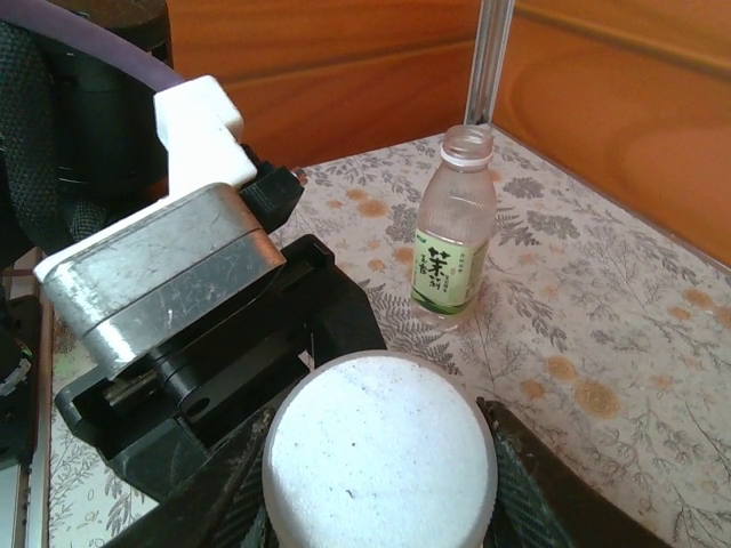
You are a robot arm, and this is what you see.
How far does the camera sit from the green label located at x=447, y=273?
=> 15.4in
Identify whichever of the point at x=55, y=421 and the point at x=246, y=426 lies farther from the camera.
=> The point at x=55, y=421
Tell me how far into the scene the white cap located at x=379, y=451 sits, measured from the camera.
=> 2.9in
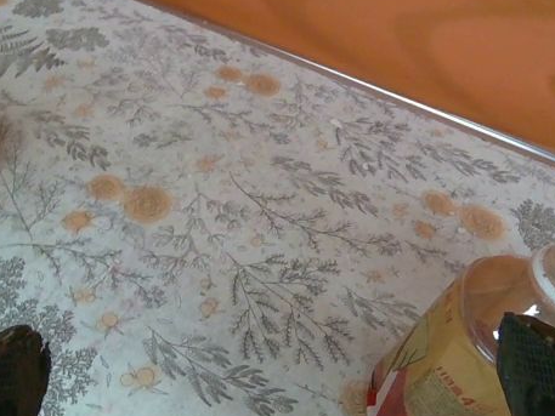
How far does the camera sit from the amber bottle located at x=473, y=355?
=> 7.7in
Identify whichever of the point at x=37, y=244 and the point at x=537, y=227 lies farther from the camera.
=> The point at x=537, y=227
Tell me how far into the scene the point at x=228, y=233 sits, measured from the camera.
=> 14.9in
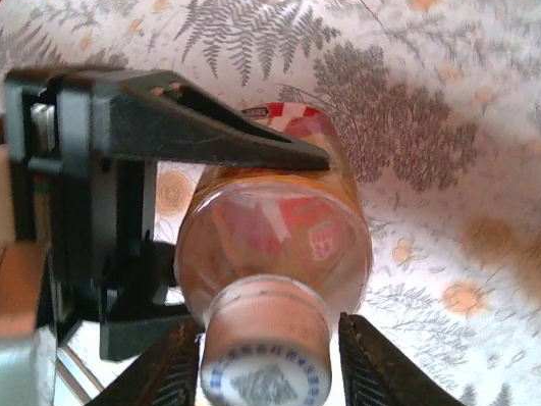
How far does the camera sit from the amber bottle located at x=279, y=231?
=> 4.5in
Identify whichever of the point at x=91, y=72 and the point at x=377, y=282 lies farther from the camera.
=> The point at x=377, y=282
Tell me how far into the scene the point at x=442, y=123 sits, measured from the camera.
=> 10.9in
